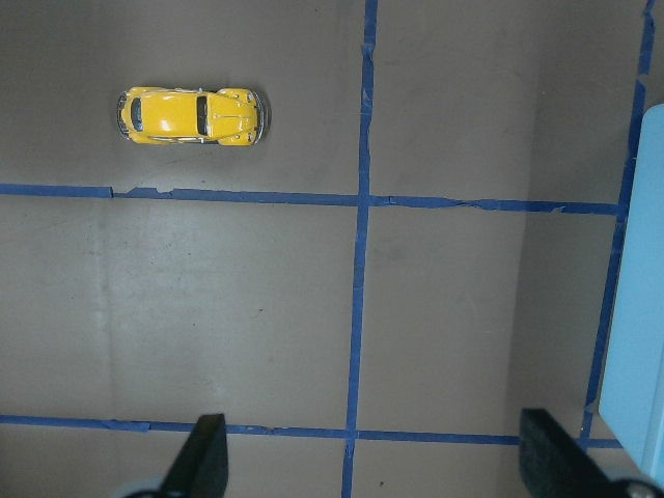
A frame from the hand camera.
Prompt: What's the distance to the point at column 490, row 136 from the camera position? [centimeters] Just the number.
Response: 42.8

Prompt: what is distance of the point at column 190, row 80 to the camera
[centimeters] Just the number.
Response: 42.5

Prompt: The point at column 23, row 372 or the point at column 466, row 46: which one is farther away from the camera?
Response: point at column 23, row 372

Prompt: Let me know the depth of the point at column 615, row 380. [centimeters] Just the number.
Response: 44.6

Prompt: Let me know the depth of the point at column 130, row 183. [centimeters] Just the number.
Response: 44.5

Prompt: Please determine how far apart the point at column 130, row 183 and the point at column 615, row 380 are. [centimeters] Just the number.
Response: 48.5

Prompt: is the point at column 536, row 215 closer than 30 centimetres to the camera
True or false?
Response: False.

